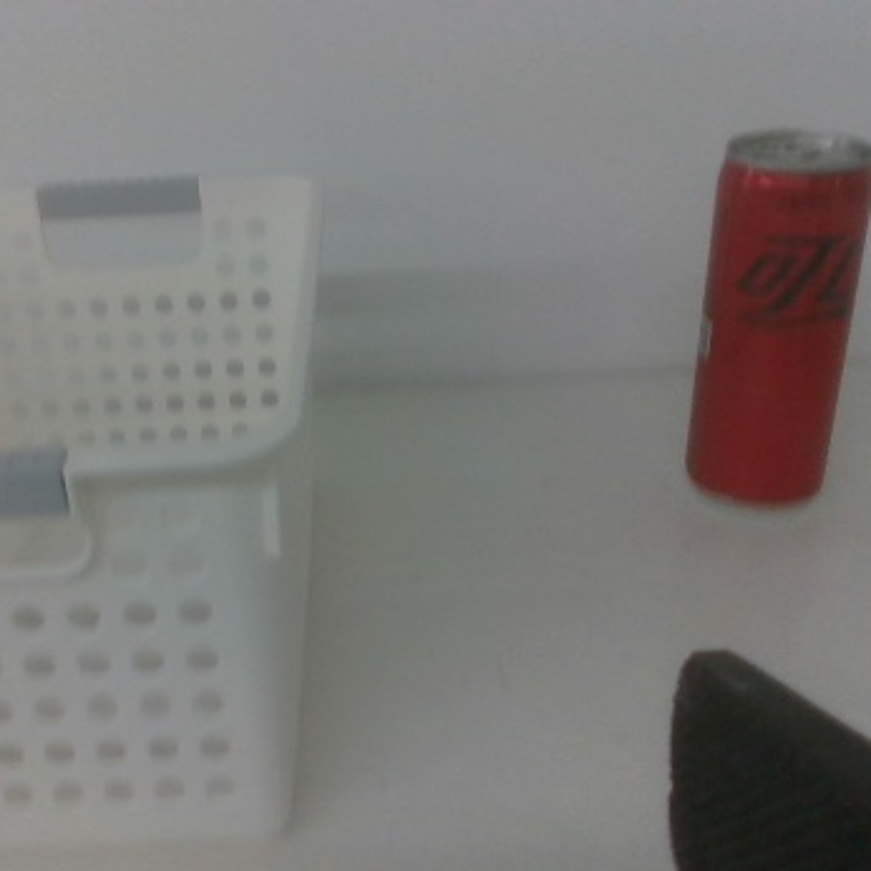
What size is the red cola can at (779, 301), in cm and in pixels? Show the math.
True size ~ 15.4 cm
Endpoints: (752, 503), (803, 131)
Apparent size = sqrt((803 - 752)**2 + (503 - 131)**2) = 375 px
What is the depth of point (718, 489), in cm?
50.2
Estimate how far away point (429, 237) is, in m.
0.605
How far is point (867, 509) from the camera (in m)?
0.496
